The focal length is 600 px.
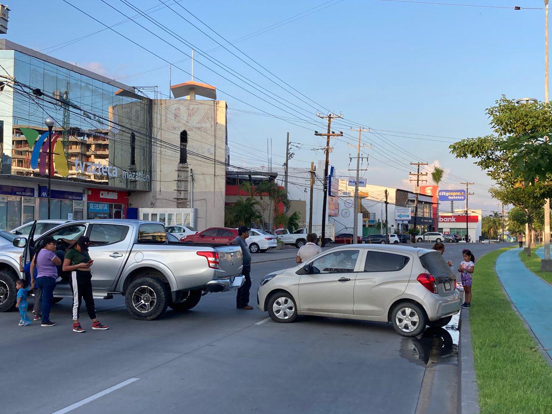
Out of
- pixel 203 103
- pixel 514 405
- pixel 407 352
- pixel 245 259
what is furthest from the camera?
pixel 203 103

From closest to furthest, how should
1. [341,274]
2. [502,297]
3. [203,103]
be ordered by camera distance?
[341,274], [502,297], [203,103]

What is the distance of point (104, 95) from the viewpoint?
4312cm

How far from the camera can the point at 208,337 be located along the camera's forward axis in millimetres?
10403

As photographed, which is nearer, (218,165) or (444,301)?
(444,301)

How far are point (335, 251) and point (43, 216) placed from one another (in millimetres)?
32187

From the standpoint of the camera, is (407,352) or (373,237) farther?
(373,237)

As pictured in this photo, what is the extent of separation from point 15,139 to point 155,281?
87.2ft

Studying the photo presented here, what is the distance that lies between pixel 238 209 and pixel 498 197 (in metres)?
23.0

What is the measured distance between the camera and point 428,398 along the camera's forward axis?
276 inches

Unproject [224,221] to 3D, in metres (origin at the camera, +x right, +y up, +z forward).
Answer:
(-4.77, -1.39, 55.86)

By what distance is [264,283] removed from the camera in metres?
12.2

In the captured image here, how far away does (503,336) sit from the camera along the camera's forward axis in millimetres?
9932

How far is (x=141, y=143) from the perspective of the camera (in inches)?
1906

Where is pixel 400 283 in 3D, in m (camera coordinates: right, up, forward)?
(2.24, -1.37, 10.72)

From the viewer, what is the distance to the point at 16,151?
114ft

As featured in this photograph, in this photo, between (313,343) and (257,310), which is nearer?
(313,343)

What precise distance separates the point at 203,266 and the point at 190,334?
1546 millimetres

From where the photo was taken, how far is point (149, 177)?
49.7 metres

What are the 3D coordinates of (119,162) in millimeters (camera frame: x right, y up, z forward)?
(-11655, 3304, 44775)

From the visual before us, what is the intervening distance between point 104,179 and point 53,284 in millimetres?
32725

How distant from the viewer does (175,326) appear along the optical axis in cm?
1146

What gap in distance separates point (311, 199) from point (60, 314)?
4058 centimetres
